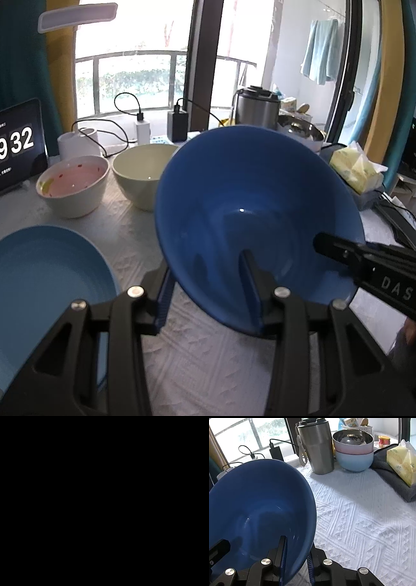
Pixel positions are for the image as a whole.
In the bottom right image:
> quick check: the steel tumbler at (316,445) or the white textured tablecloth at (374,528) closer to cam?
It looks like the white textured tablecloth is nearer.
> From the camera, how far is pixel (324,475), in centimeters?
It's 35 cm away.
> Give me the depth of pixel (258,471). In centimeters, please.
Around 16 cm.
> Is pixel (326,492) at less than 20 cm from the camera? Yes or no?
no
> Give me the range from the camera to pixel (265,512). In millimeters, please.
About 178 mm.
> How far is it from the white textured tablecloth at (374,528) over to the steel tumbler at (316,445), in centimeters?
They're about 24 cm apart.
